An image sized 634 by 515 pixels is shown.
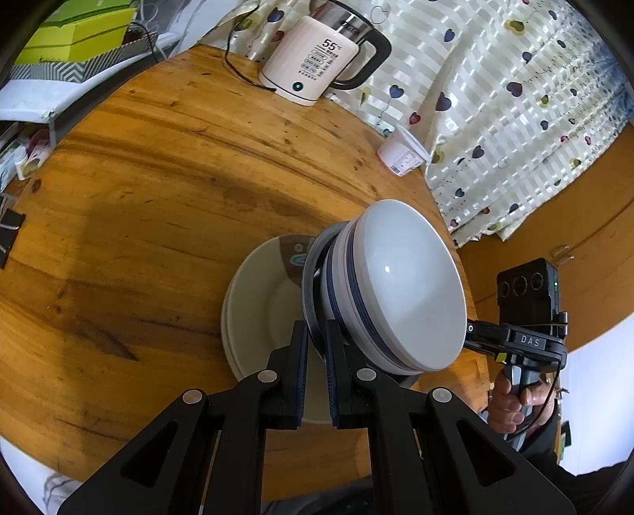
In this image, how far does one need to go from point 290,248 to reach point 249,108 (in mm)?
274

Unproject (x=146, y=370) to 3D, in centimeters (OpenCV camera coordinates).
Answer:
(-10.9, 6.8, 11.9)

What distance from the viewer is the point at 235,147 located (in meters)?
0.26

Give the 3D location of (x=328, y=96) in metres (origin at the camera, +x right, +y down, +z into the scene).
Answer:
(0.036, -0.462, 0.548)

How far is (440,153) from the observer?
0.73 metres

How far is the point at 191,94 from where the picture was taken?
25.3 cm

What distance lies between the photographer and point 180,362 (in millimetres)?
136

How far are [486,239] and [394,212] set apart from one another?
46.53 inches

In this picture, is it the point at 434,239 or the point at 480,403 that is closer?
the point at 434,239

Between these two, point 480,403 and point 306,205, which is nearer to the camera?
point 306,205

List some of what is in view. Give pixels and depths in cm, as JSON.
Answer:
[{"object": "kettle", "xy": [317, 60], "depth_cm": 33.4}]

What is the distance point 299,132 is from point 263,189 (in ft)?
0.58

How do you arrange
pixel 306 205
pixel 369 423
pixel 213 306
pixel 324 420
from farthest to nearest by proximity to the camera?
pixel 306 205 → pixel 213 306 → pixel 324 420 → pixel 369 423

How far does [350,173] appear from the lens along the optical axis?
15.24 inches

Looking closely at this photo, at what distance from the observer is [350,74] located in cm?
46.4

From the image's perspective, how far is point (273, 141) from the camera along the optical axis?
1.000ft

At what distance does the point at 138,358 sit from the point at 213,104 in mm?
328

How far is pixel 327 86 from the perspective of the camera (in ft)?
1.40
